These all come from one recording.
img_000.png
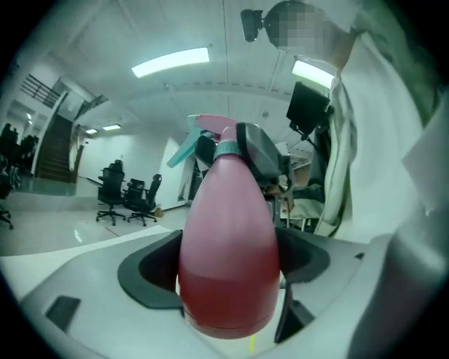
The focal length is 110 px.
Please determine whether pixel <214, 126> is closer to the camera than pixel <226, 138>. No.
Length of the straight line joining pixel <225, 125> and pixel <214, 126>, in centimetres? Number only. 1.4
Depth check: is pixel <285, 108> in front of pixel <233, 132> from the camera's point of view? No.
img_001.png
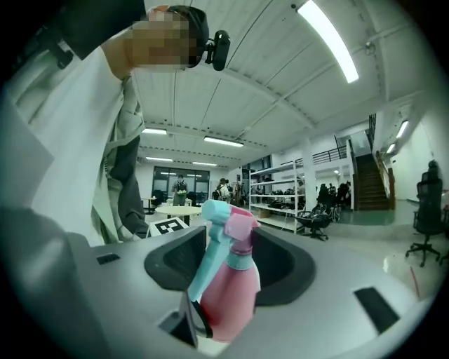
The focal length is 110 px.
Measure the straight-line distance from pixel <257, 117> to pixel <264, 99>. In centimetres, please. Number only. 56.0
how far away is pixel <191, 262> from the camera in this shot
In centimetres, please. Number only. 6.6
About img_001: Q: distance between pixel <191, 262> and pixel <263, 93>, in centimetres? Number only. 215.6
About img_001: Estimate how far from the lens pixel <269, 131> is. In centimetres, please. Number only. 280.6
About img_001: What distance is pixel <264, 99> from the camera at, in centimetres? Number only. 172.0
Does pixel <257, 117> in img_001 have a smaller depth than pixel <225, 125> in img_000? No.
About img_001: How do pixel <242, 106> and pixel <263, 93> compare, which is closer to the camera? pixel <263, 93>
